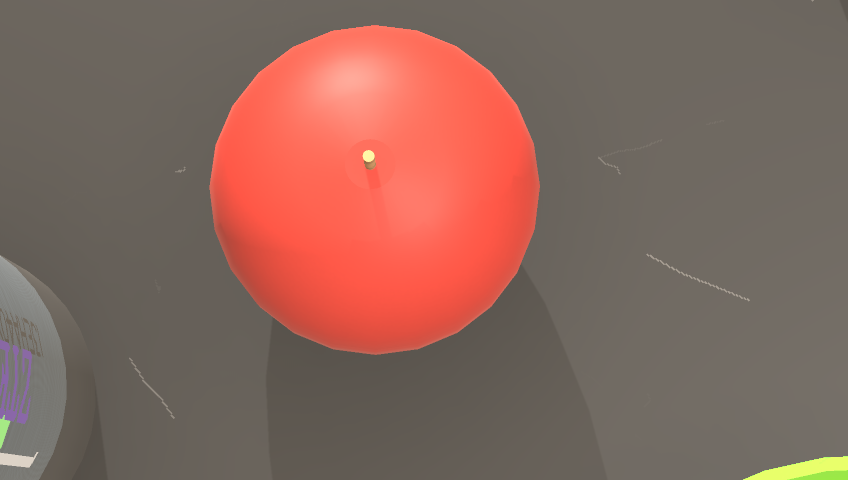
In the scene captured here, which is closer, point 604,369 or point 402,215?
point 402,215

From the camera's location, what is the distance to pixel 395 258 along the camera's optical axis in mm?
441

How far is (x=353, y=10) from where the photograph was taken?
516mm

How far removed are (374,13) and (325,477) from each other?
0.118 m

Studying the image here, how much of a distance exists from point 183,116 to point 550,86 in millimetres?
93

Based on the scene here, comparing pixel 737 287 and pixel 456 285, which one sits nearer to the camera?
pixel 456 285

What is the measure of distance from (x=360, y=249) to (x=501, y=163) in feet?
0.124

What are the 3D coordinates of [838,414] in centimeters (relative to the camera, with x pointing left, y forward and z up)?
(-10.2, 50.2, -4.3)

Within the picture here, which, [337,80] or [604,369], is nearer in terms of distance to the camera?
[337,80]

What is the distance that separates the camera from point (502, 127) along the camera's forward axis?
0.454 m

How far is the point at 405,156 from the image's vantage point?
17.33 inches

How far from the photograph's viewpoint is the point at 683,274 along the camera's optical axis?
1.662ft

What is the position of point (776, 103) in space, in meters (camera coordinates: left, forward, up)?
(-0.089, 0.512, 0.034)

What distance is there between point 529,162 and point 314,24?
0.084 meters

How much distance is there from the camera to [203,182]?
0.511 meters

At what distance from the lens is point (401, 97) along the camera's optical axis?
44.4 cm

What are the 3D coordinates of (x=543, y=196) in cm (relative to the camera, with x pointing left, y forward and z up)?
(-3.0, 51.0, 1.1)

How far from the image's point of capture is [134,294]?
50.7cm

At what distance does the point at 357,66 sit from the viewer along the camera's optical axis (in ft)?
1.471

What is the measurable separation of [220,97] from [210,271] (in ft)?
0.145
